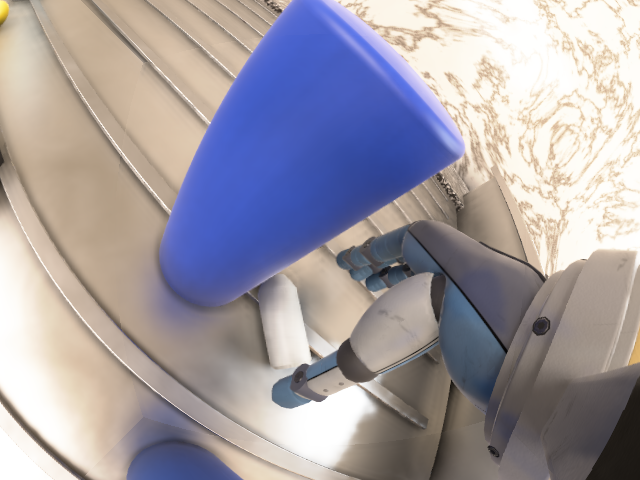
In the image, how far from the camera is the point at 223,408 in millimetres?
113

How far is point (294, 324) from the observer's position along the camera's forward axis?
0.458 ft

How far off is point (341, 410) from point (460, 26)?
2.779ft

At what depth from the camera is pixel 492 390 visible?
45 millimetres

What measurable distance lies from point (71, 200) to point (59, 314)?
0.064 metres

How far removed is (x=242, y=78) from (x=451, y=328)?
0.269 feet

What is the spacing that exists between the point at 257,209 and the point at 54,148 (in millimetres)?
162

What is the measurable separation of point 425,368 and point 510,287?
9.19 inches

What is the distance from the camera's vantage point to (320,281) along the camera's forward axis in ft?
0.651

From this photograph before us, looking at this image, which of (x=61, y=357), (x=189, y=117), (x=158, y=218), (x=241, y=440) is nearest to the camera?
(x=61, y=357)

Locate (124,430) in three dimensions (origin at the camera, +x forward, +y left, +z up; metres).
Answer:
(0.075, 0.092, -0.090)

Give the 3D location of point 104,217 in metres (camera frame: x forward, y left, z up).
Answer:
(0.111, 0.121, 0.013)

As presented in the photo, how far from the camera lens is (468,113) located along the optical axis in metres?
0.611

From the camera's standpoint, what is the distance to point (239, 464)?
101 mm

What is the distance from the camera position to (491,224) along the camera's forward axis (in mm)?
445

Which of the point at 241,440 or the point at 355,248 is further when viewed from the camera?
the point at 355,248

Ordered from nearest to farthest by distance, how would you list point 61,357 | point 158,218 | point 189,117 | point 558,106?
1. point 61,357
2. point 158,218
3. point 189,117
4. point 558,106

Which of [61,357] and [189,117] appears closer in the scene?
[61,357]

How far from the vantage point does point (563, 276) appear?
3.9 centimetres

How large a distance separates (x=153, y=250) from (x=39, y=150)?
0.109 m

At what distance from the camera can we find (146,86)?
15.9 cm

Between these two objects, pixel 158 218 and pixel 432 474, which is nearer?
pixel 158 218

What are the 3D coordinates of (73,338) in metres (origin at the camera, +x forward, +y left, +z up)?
(0.078, 0.117, -0.047)
